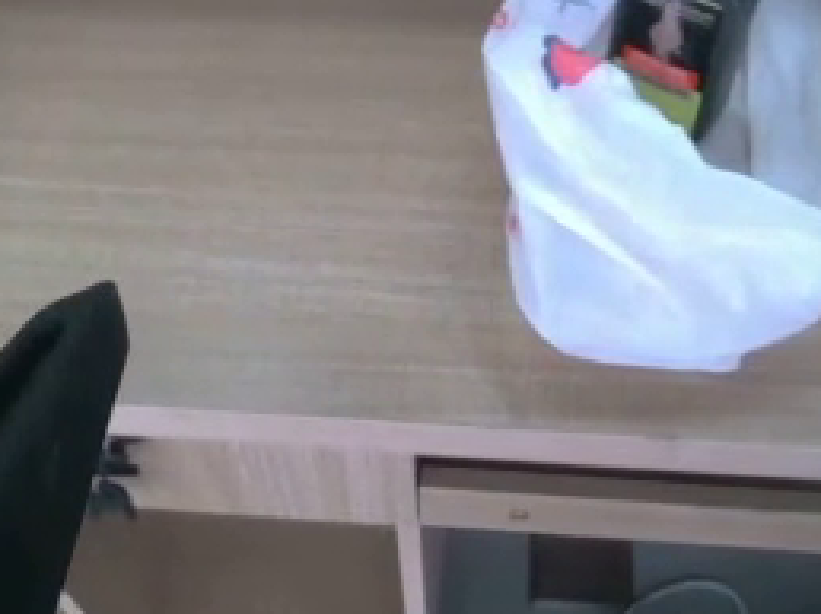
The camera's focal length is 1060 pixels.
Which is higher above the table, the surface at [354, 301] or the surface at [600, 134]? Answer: The surface at [600, 134]
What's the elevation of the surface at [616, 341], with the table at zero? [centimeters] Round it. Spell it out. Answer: Five centimetres
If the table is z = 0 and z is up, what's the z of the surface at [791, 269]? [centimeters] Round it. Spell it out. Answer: Six centimetres
